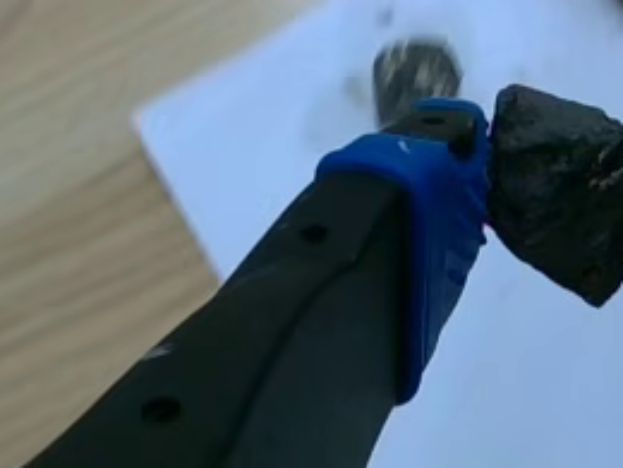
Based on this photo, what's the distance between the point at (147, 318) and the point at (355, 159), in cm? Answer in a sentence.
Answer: In the real scene, the point at (147, 318) and the point at (355, 159) are separated by 11.8 cm, point to point.
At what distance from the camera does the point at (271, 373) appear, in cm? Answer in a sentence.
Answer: Along the camera's viewing axis, the point at (271, 373) is 8.6 cm out.
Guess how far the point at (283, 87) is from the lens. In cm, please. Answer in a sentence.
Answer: Relative to the camera, the point at (283, 87) sits at a depth of 23.6 cm.
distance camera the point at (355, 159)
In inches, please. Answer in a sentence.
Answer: The camera sees the point at (355, 159) at a depth of 4.8 in.
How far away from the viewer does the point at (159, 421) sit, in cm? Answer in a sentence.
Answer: In this image, the depth of the point at (159, 421) is roughly 8.4 cm.
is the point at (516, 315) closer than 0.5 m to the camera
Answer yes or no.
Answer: yes
